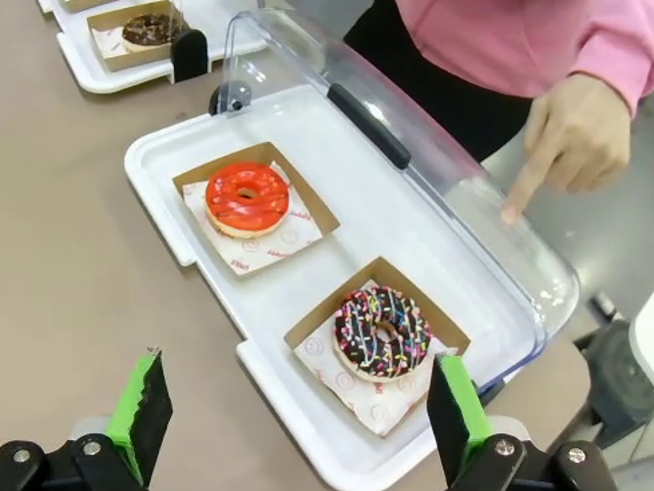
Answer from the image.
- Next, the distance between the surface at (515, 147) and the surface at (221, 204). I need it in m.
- roughly 2.017 metres
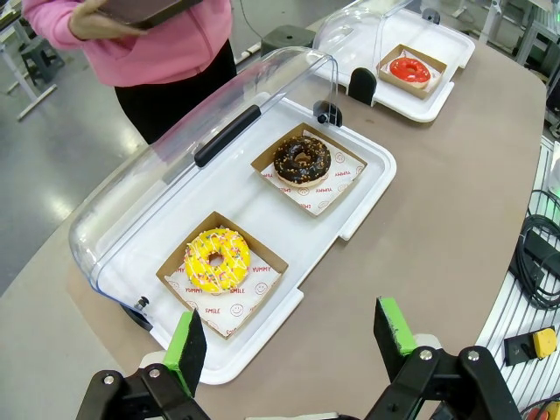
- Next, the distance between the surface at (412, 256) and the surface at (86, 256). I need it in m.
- roughly 0.436 metres
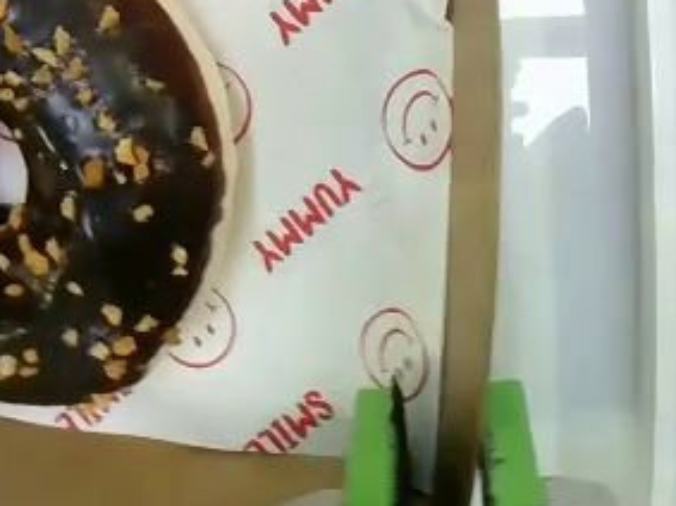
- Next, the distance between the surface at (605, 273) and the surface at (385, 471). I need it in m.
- roughly 0.057 metres
